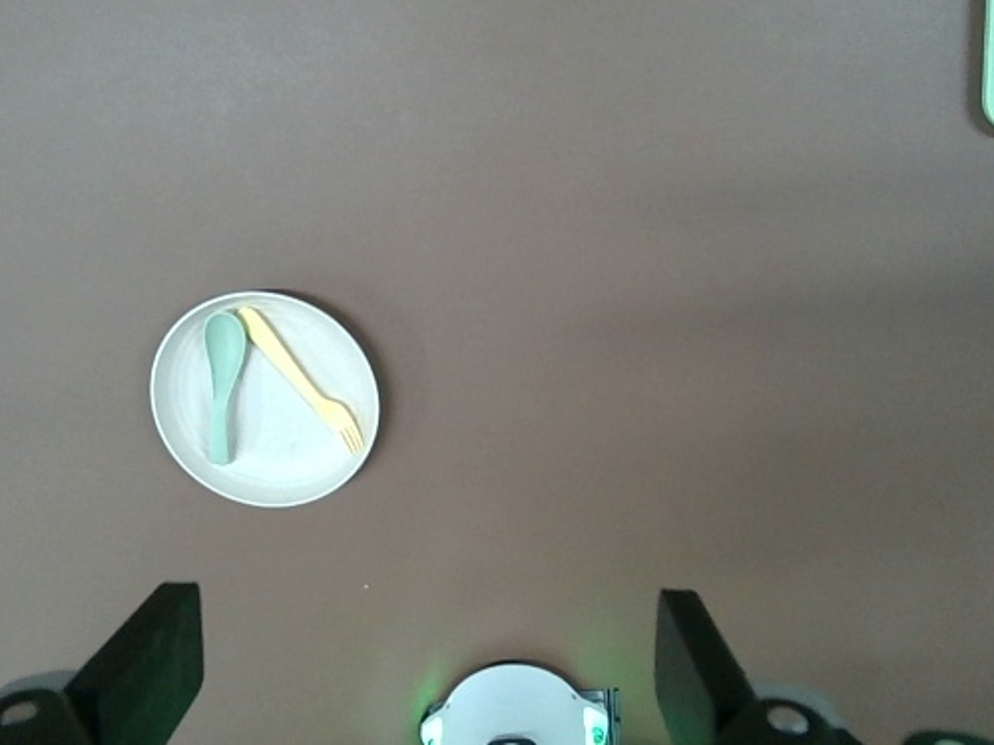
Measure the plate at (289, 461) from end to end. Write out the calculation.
Actual span: about 20.1 cm
Edge pixels: (152, 399), (379, 399)
Apparent span = 379 - 152 = 227 px
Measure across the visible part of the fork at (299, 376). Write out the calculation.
Actual span: about 15.9 cm
Edge pixels: (238, 310), (363, 444)
Apparent span = sqrt((363 - 238)^2 + (444 - 310)^2) = 183 px
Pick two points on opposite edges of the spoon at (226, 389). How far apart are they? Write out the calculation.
Actual span: about 13.8 cm
Edge pixels: (226, 313), (226, 463)
Apparent span = 463 - 313 = 150 px
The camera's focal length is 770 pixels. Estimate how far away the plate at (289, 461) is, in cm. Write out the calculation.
Depth = focal length * actual span / apparent span = 770 * 20.1 / 227 = 68.2 cm
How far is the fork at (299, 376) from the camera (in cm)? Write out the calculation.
Depth = focal length * actual span / apparent span = 770 * 15.9 / 183 = 66.9 cm
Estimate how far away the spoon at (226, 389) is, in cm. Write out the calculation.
Depth = focal length * actual span / apparent span = 770 * 13.8 / 150 = 70.8 cm
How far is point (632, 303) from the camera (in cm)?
65.8
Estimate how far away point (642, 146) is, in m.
0.62
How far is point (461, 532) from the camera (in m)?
0.72
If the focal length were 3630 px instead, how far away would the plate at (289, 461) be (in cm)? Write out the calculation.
Depth = focal length * actual span / apparent span = 3630 * 20.1 / 227 = 321.4 cm
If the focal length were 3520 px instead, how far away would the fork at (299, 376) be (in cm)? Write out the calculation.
Depth = focal length * actual span / apparent span = 3520 * 15.9 / 183 = 305.8 cm
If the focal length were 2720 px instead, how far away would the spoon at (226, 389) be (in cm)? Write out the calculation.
Depth = focal length * actual span / apparent span = 2720 * 13.8 / 150 = 250.2 cm
